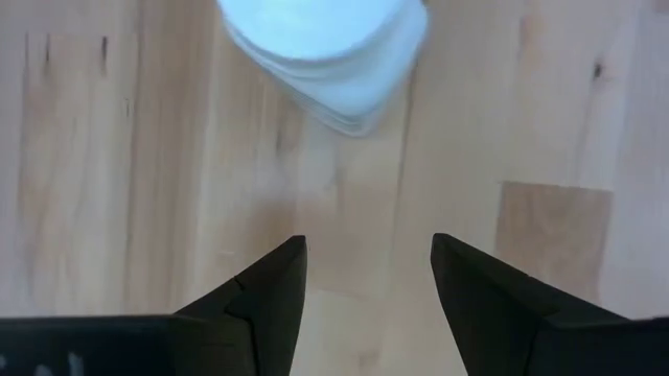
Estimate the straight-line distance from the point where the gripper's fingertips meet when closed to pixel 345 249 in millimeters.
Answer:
40

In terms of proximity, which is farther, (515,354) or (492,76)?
(492,76)

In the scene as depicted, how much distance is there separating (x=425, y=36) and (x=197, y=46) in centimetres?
10.0

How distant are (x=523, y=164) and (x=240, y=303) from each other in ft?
0.424

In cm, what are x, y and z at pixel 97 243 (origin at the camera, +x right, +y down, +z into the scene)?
(-11.2, 2.4, 15.6)

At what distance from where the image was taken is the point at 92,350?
0.036 metres

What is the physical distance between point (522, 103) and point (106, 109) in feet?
0.601

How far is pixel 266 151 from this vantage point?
14.9 centimetres

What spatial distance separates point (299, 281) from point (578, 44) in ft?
0.484

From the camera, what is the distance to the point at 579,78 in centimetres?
14.0

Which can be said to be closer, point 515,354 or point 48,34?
point 515,354

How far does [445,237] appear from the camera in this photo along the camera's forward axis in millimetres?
104

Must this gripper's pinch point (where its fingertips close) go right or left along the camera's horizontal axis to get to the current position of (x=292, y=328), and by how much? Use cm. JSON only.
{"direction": "left", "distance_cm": 2.2}

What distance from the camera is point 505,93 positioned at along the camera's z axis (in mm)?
142

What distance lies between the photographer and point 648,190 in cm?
14.0

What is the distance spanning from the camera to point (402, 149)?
0.145m

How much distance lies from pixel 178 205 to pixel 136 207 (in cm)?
2.0

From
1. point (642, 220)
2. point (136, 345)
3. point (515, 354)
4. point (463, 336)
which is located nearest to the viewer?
point (136, 345)

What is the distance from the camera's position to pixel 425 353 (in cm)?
14.9

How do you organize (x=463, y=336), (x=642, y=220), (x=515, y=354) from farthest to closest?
(x=642, y=220) > (x=463, y=336) > (x=515, y=354)

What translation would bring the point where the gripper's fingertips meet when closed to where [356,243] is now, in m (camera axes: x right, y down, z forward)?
(-0.002, 0.004, 0.039)

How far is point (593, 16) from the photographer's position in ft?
0.454

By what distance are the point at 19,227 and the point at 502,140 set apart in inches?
8.80

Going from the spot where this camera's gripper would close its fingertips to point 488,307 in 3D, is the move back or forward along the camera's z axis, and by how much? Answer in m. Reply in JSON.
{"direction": "back", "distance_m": 0.036}

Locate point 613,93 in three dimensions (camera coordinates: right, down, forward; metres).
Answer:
(0.114, -0.041, 0.139)

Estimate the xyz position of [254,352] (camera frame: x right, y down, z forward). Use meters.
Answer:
(-0.015, 0.029, 0.061)

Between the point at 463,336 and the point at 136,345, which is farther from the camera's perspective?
the point at 463,336
